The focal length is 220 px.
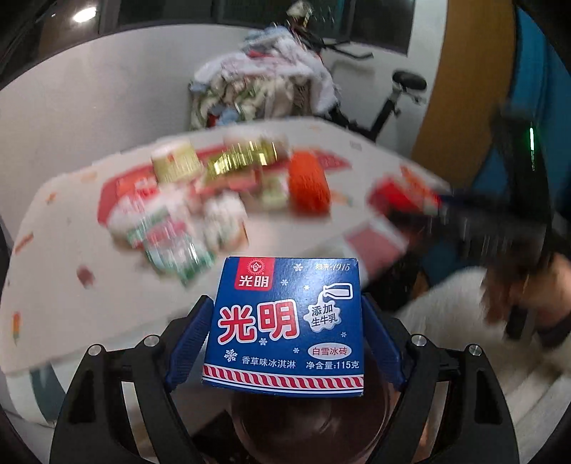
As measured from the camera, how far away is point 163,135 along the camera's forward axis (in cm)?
102.1

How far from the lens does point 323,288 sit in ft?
0.374

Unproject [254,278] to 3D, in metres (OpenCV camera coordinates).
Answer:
(-0.017, 0.024, 0.122)

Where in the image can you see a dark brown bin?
(307, 421)

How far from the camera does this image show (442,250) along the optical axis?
0.792m

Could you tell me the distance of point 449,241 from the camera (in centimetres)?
11.2

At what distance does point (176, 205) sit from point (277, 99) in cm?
75.5

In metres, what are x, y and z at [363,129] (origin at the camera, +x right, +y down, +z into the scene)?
(0.451, -0.610, 1.085)

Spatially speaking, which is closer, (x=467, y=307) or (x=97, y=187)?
(x=467, y=307)

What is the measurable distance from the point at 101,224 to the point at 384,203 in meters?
0.359

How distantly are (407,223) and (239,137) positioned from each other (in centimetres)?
33.6

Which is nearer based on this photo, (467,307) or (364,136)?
(467,307)

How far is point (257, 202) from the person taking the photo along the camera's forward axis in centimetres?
28.1

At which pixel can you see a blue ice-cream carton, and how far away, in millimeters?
(286, 325), 103 millimeters

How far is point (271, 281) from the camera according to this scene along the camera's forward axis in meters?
0.120

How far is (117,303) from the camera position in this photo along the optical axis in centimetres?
17.0

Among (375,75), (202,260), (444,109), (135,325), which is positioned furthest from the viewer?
(375,75)

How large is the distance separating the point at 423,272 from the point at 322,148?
0.802m

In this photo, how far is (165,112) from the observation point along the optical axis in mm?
942
